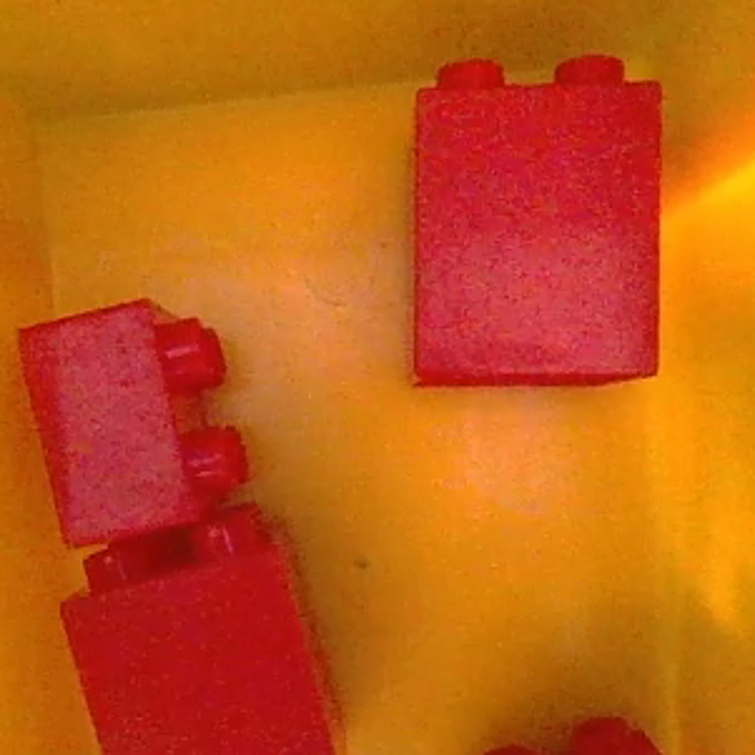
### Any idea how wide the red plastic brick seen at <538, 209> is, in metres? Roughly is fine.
0.03 m

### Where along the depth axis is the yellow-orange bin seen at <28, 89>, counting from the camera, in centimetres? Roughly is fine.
14 cm

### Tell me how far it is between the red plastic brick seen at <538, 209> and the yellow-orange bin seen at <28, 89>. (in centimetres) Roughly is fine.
8 cm

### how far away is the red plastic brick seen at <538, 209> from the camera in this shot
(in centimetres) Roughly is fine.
13 cm

